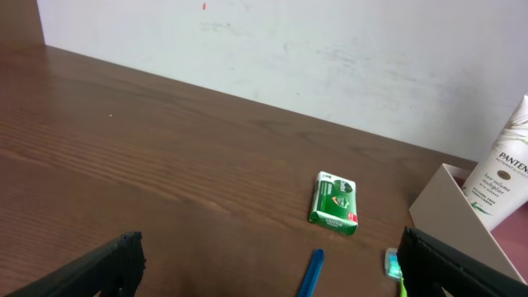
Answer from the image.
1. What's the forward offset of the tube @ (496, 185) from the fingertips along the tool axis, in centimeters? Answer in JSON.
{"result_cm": 17.6}
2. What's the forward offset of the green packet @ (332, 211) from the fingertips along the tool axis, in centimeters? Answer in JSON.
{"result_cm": 19.3}
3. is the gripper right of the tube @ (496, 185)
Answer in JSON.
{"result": false}
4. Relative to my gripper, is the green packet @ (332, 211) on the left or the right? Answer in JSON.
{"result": "right"}
